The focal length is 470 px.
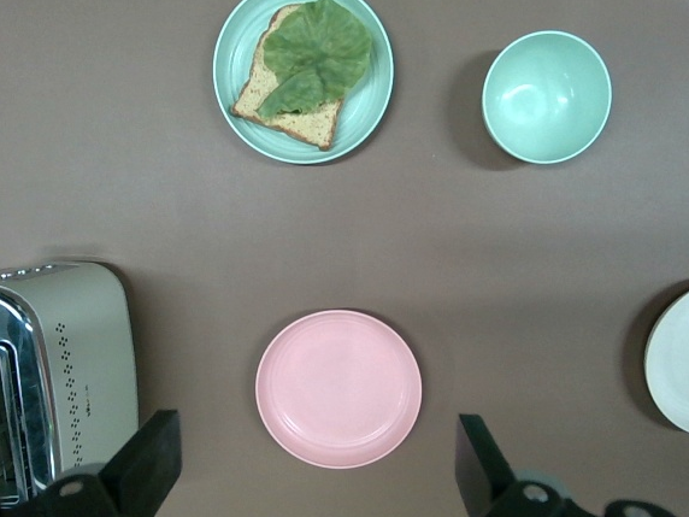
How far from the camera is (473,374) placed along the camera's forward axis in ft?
1.879

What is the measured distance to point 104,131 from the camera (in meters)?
0.546

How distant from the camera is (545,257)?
0.554 metres

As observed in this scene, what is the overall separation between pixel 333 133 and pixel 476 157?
0.554 ft

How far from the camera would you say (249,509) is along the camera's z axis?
1.962 ft

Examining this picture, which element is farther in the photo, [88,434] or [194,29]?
[194,29]

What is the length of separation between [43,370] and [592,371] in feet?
1.940

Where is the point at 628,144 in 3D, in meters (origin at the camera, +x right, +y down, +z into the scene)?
(0.330, -0.133, 0.538)

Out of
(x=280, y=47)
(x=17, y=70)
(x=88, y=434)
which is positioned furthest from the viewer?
(x=17, y=70)

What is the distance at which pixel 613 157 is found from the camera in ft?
1.770

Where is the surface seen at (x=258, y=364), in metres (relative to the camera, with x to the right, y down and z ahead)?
(-0.106, 0.131, 0.576)

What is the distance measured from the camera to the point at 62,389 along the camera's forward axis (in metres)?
0.421

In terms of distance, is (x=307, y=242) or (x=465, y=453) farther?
(x=307, y=242)

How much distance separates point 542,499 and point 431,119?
49.0cm

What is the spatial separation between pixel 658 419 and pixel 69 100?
81.1cm

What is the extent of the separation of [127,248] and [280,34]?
0.305 meters

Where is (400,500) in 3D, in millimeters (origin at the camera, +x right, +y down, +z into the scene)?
(72, 312, 594)

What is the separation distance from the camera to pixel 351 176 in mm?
547

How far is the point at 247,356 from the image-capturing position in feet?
1.887

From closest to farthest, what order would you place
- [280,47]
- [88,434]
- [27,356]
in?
[27,356]
[88,434]
[280,47]

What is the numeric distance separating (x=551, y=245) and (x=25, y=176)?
62.9cm

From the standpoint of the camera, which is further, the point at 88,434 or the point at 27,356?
the point at 88,434

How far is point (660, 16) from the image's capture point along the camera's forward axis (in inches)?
20.54
